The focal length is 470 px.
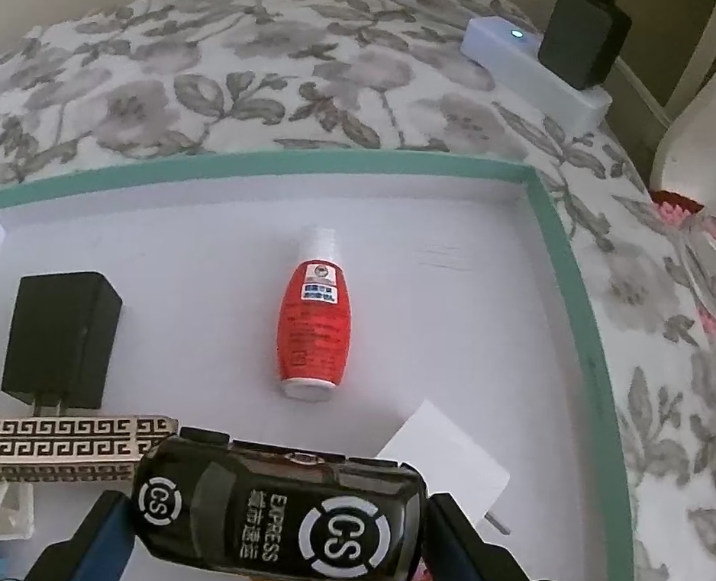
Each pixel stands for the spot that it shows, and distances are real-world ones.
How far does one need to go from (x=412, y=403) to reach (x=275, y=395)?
0.178 feet

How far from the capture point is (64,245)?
0.203m

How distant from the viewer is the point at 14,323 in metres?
0.150

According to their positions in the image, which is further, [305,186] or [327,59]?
[327,59]

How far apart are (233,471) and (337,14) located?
372 millimetres

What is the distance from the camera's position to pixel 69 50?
310mm

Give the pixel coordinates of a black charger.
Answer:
[60, 340]

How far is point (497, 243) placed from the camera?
22.8 cm

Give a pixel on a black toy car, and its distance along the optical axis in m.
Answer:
(279, 524), 0.086 m

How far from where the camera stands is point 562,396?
19.0 centimetres

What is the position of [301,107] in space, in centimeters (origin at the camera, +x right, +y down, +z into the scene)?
(-3.0, -11.2, 27.1)

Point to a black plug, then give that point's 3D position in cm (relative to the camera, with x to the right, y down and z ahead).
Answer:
(560,56), at (14.3, -16.2, 27.2)

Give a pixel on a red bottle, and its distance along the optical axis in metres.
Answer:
[312, 322], 0.173 metres

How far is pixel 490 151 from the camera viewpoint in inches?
10.60

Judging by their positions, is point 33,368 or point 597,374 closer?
point 33,368

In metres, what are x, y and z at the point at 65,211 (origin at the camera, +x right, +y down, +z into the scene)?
(-0.147, -0.047, 0.207)

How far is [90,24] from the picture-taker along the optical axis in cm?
33.5

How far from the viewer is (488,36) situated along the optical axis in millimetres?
305

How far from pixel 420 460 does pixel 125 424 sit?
0.102 metres

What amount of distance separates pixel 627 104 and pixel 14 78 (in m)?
0.534

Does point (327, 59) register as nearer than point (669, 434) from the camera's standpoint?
No

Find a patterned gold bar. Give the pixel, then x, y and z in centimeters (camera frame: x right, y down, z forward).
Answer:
[69,447], at (-9.5, 5.0, 12.8)
